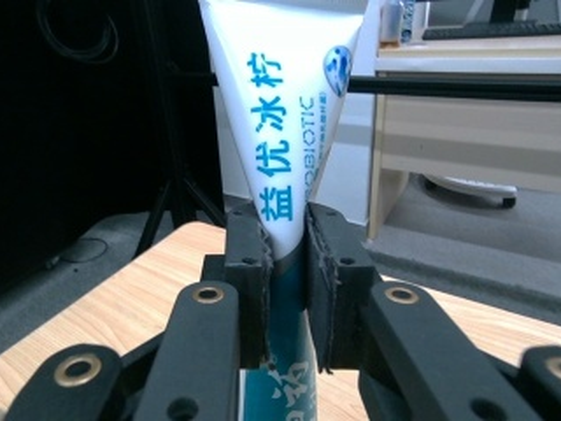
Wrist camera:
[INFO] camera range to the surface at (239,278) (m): 0.07
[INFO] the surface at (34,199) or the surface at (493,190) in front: surface at (34,199)
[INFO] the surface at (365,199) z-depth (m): 1.53
